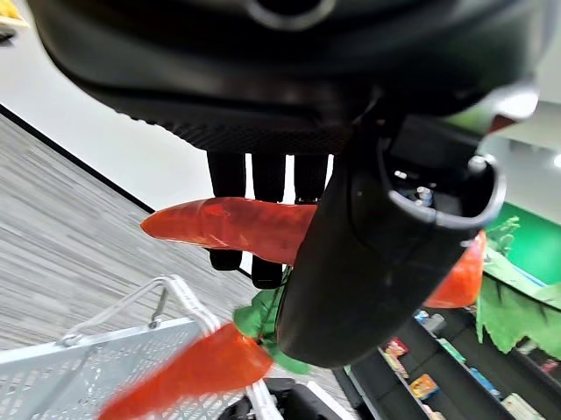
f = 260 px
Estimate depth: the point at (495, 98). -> 4.8 centimeters
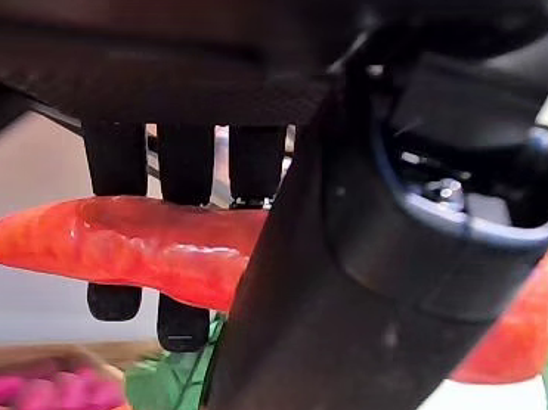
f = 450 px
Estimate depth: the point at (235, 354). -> 7.5 centimeters
